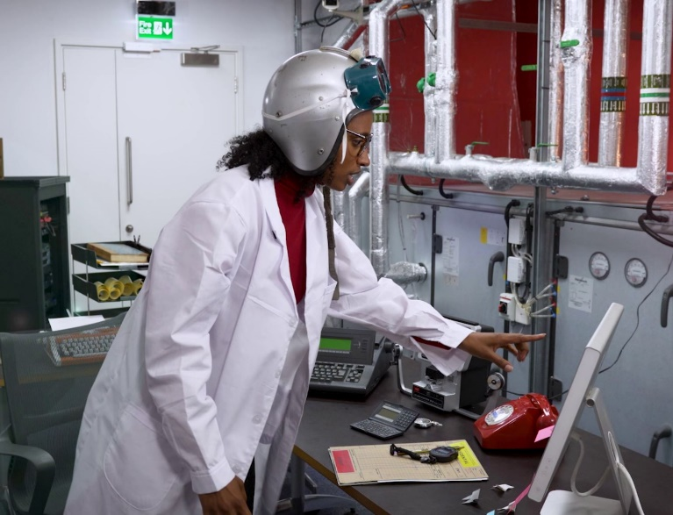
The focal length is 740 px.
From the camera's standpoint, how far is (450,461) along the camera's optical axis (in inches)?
66.1

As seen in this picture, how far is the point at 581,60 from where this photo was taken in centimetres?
256

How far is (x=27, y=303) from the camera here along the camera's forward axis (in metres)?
3.35

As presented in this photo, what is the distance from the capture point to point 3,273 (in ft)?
10.9

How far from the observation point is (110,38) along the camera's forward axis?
14.9ft

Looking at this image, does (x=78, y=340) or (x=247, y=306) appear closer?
(x=247, y=306)

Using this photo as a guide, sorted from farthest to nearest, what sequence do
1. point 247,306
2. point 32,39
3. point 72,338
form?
point 32,39
point 72,338
point 247,306

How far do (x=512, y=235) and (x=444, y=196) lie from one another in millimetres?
552

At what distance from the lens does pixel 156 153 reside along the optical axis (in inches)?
186

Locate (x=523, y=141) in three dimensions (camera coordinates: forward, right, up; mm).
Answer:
(4137, 1038, 643)

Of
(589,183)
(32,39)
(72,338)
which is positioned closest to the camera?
(72,338)

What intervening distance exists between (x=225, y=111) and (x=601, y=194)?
2.71m

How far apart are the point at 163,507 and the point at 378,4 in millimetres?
2637

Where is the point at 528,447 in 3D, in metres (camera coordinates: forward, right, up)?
(1.75, 0.45, -0.45)

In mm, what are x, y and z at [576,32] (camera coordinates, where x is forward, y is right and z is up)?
(2535, 815, 767)

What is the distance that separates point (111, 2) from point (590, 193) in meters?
3.11

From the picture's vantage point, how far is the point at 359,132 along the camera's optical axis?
5.06 ft

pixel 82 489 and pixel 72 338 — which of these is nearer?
pixel 82 489

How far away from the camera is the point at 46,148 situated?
446 centimetres

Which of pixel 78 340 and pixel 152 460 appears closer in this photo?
pixel 152 460

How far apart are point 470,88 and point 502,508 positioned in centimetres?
291

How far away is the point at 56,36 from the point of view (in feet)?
14.5

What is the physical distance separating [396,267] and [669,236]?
1.50 metres
